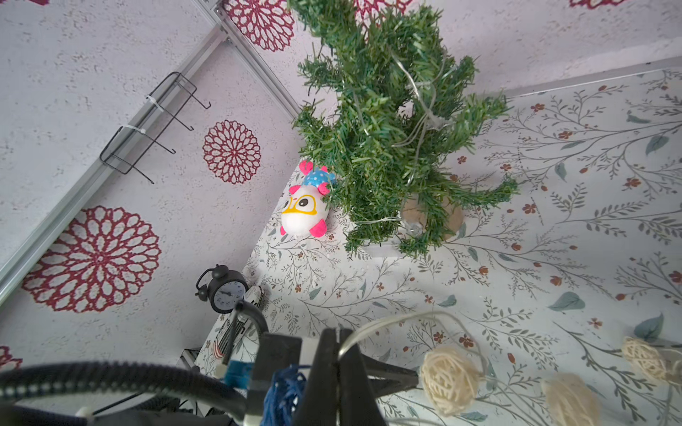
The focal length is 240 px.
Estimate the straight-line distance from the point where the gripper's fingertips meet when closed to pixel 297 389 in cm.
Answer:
4.0

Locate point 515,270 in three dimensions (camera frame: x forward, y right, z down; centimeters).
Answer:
(32.6, 24.4, 8.0)

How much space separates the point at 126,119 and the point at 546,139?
817mm

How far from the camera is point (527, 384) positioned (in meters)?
0.269

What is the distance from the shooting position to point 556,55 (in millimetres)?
427

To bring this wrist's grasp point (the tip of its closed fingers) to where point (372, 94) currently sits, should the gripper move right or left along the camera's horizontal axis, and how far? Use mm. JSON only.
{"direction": "right", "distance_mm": 31}

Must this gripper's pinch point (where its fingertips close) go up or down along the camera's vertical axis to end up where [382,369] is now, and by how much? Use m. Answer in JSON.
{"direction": "down", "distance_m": 0.088}

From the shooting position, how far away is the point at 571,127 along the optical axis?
14.80 inches

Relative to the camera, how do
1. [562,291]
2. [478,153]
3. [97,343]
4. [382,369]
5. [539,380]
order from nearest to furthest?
[382,369] < [539,380] < [562,291] < [478,153] < [97,343]

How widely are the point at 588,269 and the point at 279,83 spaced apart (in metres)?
0.812

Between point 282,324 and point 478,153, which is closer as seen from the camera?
point 478,153

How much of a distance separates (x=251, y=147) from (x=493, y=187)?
25.47 inches

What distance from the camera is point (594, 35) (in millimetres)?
387

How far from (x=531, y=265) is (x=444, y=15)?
43.3 centimetres

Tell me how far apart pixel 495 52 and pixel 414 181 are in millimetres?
423

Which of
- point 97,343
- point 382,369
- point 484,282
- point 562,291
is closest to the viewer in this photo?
point 382,369

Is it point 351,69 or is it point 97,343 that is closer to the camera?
point 351,69

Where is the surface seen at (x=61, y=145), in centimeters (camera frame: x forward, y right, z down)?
(45.2, -52.7, -11.2)

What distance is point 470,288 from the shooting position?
34.6cm

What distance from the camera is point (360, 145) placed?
0.734 feet

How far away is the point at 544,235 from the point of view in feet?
1.077

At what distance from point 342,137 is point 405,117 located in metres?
0.066

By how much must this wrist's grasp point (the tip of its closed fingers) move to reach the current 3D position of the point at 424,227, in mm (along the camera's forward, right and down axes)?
(176, 98, -31)

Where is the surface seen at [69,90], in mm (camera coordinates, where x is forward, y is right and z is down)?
(453, -514, -210)

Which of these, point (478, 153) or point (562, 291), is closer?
point (562, 291)

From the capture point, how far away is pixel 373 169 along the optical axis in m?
0.219

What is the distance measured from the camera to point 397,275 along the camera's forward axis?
1.367 feet
